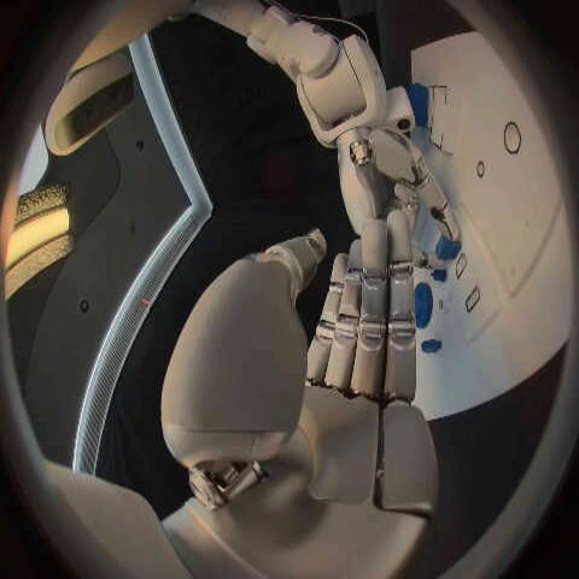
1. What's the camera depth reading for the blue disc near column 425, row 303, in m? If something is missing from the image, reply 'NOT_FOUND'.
0.193
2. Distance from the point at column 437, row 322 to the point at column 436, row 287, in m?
0.041
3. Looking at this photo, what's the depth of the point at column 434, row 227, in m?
0.173
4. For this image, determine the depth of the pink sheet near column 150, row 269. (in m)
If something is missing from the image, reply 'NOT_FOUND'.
NOT_FOUND
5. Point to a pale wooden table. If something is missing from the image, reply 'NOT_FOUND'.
NOT_FOUND
